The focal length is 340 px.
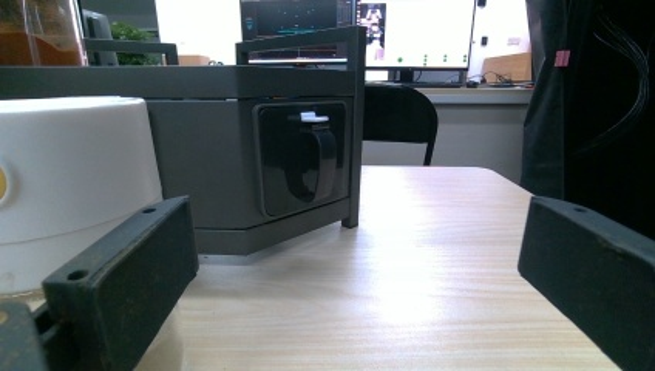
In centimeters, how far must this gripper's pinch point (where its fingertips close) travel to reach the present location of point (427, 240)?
18.4

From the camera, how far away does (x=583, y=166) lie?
4.008 feet

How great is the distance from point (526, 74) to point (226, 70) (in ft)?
7.185

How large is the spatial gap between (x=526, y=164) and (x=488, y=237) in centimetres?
122.8

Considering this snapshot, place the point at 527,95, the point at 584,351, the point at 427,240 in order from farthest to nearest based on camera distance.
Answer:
the point at 527,95, the point at 427,240, the point at 584,351

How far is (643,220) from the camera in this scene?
1182 mm

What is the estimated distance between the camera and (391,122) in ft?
3.335

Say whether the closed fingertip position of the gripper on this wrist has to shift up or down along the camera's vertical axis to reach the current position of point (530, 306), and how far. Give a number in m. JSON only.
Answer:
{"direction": "down", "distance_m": 0.062}

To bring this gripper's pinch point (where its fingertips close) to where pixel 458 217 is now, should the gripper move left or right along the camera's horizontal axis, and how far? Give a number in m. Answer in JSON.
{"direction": "right", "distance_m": 0.122}

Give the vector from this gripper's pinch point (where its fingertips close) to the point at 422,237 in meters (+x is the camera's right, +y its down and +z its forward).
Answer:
(0.073, 0.035, 0.171)

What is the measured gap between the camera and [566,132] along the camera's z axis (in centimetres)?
122.7

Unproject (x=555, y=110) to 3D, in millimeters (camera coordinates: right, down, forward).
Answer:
(838, -278, 1216)

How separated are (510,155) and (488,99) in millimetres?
299

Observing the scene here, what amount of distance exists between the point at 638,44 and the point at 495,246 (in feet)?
4.317

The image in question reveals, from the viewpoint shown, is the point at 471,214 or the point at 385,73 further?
the point at 385,73

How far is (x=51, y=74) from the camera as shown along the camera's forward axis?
0.631 ft

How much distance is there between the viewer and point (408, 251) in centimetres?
25.8

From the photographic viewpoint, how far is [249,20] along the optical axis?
6.025ft

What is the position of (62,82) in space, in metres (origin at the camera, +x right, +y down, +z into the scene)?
(-0.153, -0.060, 0.193)

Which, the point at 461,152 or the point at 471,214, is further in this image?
the point at 461,152

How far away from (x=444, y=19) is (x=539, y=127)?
2.643ft

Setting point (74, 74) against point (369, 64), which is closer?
point (74, 74)

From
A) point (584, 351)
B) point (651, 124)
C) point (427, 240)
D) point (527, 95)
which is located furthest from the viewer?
point (527, 95)

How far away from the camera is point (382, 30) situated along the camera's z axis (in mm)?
1757

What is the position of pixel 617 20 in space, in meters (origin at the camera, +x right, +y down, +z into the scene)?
(0.981, -0.558, 1.125)

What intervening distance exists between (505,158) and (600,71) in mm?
557

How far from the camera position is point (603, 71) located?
1.156 meters
